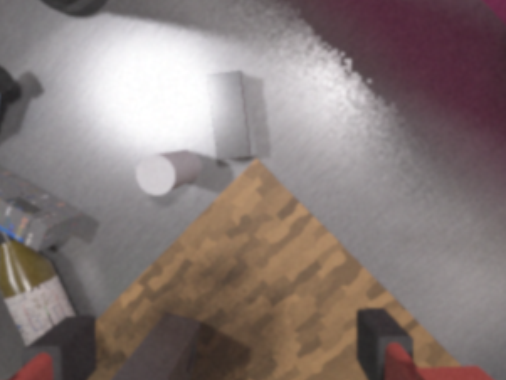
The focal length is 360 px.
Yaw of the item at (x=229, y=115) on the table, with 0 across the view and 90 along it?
83 deg
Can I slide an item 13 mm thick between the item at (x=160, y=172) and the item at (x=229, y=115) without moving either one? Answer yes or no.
yes
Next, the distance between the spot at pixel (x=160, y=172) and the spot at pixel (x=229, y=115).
90 mm
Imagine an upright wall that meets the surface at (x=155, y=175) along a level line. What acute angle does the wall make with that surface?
90 deg
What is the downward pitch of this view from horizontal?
76 deg
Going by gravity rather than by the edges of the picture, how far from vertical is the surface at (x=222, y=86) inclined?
90 deg
